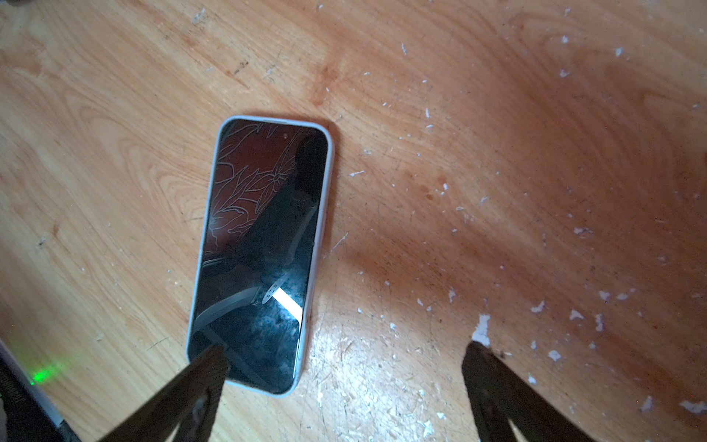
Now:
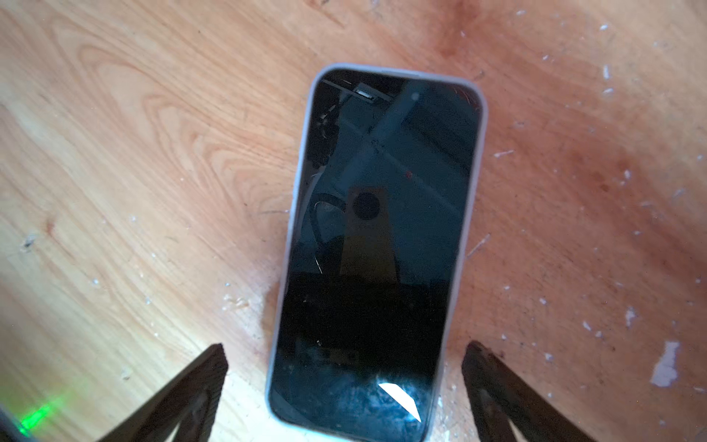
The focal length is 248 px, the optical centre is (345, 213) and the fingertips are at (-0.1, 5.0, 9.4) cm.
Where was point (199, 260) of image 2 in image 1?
[150, 253]
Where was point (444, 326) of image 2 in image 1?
[305, 301]
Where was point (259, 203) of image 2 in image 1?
[190, 212]
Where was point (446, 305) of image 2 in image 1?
[307, 285]
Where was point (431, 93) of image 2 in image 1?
[295, 134]
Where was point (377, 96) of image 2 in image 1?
[262, 136]
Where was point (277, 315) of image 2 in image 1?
[194, 291]
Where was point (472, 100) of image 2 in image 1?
[322, 138]
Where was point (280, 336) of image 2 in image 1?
[196, 305]
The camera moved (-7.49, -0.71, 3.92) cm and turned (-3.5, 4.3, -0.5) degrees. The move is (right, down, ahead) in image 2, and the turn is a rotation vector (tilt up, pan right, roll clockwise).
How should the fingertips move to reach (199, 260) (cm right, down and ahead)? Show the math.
In image 1: (150, 253)
Lens distortion: small
Without the rotation = (150, 253) rotated by (3.5, -4.3, 0.5) degrees = (119, 238)
Disparity in x = 119 - 199 = -80 px
Pixels from centre = 119 - 345 = -226 px
Depth = (focal length · move right - pixels from centre · move ahead) / disparity = (248 · (-7.49) - (-226) · 3.92) / (-80) = (-1857.52 - (-885.92)) / (-80) = -971.6 / (-80) = 12.1 cm
Right of the camera = (x - centre x) · depth / focal length = (199 - 345) · 12.1 / 248 = -7.1 cm
Down from the camera = (y - centre y) · depth / focal length = (260 - 213) · 12.1 / 248 = 2.3 cm
From the fingertips = (right, down, depth) - fingertips = (-7.1, 2.3, 12.1) - (-0.1, 5.0, 9.4) = (-7.0, -2.7, 2.7) cm
Is that point where the fingertips would close? no
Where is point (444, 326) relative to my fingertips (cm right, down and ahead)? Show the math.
In image 1: (305, 301)
Lens distortion: small
Without the rotation = (305, 301) rotated by (3.5, -4.3, 0.5) degrees = (286, 285)
Disparity in x = 286 - 444 = -158 px
Pixels from centre = 286 - 345 = -59 px
Depth = (focal length · move right - pixels from centre · move ahead) / disparity = (248 · (-7.49) - (-59) · 3.92) / (-158) = (-1857.52 - (-231.28)) / (-158) = -1626.24 / (-158) = 10.3 cm
Right of the camera ≈ 4.1 cm
Down from the camera ≈ 4.4 cm
From the fingertips = (right, down, depth) - fingertips = (4.1, 4.4, 10.3) - (-0.1, 5.0, 9.4) = (4.2, -0.6, 0.9) cm
Is that point where the fingertips would close? maybe
